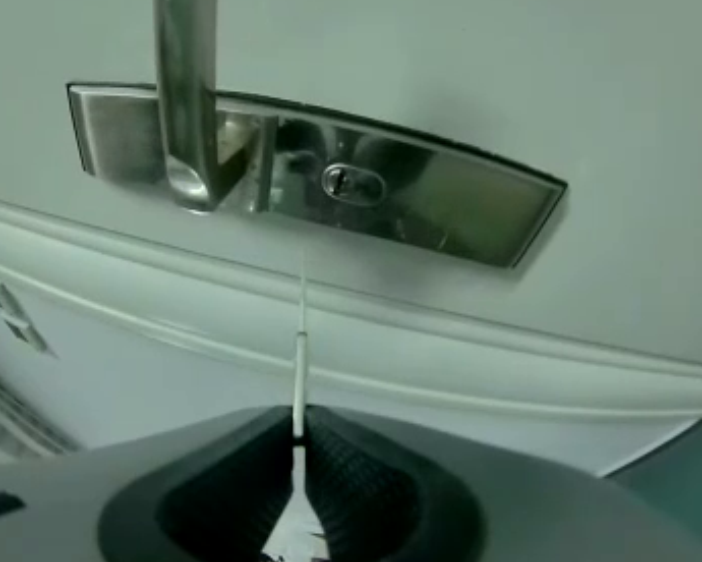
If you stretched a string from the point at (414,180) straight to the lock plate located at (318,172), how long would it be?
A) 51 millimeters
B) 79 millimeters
A) 51 millimeters
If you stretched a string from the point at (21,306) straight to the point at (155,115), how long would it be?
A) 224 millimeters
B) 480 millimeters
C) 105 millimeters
B) 480 millimeters
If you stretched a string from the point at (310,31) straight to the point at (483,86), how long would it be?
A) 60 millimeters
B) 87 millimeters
B) 87 millimeters
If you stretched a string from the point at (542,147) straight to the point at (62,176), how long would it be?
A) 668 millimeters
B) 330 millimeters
B) 330 millimeters
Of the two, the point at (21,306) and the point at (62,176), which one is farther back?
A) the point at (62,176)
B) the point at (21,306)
B) the point at (21,306)
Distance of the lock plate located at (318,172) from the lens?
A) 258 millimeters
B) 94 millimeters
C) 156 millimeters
C) 156 millimeters
